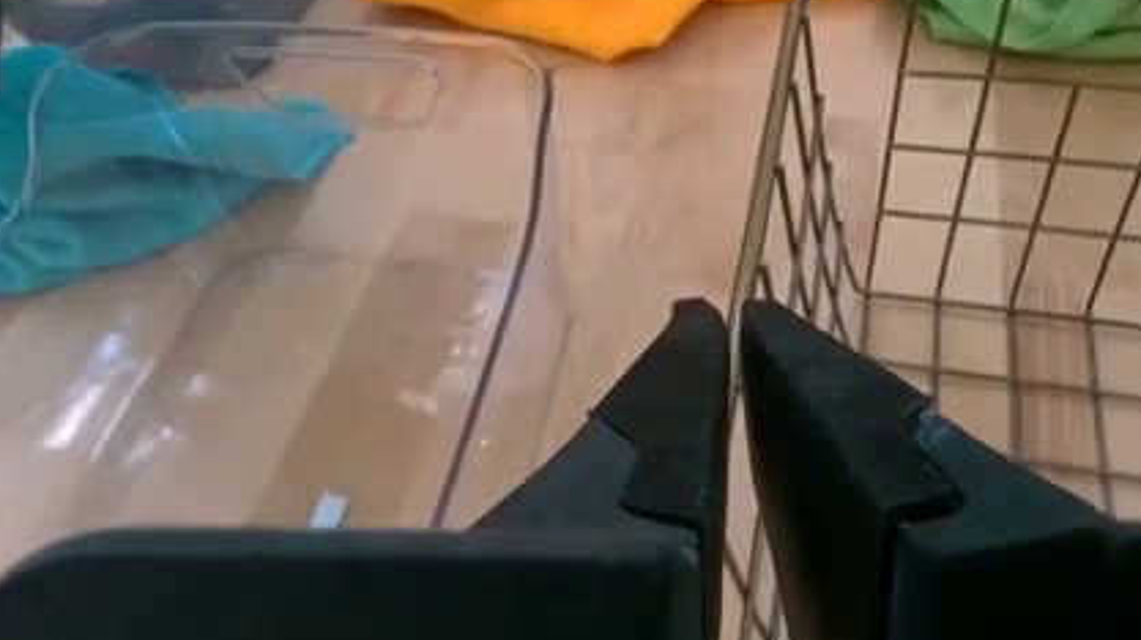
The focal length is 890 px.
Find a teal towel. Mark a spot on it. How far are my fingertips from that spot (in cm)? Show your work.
Where the fingertips would meet: pixel (724, 353), depth ≈ 11.0 cm
Teal towel: pixel (157, 162), depth ≈ 34.7 cm
Forward = object depth − fingertip depth = 34.7 − 11.0 = 23.7 cm
Right of the fingertips ≈ -20.1 cm
Down from the fingertips ≈ -3.3 cm
Total distance = √(forward² + right² + down²) = √(23.7² + (-20.1)² + (-3.3)²) = 31.3 cm
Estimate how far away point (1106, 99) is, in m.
0.383
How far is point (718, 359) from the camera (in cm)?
8.7
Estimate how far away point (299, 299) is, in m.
0.348
